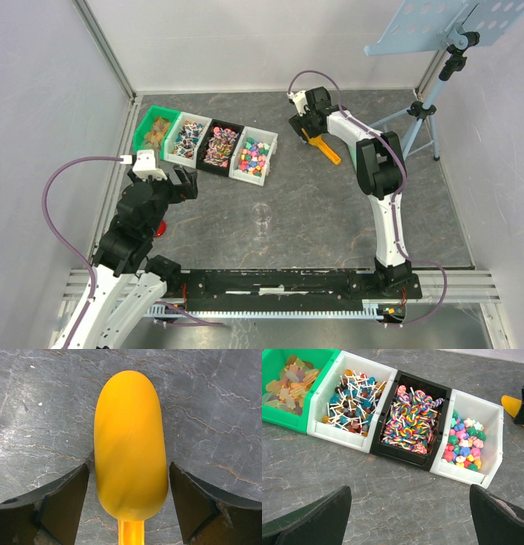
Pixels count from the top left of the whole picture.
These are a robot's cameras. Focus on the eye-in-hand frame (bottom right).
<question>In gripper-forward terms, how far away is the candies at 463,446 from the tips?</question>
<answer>235 mm</answer>
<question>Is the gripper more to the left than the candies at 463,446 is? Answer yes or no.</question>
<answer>Yes</answer>
